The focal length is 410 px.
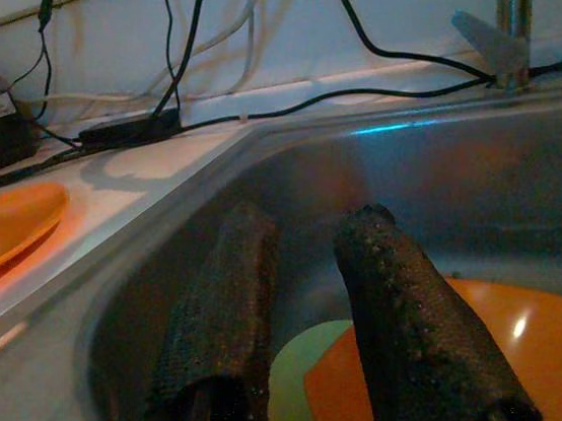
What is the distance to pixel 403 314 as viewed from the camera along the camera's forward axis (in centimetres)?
6.5

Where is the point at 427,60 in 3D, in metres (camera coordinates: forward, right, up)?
(0.443, 0.161, 0.165)

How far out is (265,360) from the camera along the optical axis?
6.2 centimetres

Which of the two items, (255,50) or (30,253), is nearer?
(30,253)

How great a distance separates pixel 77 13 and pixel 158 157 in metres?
0.271

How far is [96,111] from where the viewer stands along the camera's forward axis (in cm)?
63.8

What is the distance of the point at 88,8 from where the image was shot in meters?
0.538

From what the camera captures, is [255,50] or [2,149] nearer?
[255,50]

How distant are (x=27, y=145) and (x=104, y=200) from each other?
37.6cm

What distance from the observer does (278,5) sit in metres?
0.468

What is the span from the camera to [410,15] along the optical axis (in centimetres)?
43.3

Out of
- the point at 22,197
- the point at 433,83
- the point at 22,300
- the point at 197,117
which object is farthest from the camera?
the point at 197,117

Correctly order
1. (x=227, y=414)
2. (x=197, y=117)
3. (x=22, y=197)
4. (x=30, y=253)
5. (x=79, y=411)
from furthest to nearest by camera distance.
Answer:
(x=197, y=117), (x=22, y=197), (x=30, y=253), (x=79, y=411), (x=227, y=414)

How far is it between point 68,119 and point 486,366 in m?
0.734

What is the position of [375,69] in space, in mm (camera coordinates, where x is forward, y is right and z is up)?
(477, 112, 167)

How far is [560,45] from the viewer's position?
417 mm

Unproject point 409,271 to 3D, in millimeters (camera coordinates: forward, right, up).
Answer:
(70, 22, -10)

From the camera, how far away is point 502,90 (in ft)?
1.322

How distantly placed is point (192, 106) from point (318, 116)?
191mm

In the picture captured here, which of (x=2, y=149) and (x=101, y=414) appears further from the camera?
(x=2, y=149)

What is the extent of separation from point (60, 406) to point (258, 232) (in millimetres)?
110

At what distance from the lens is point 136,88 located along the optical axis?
591 mm
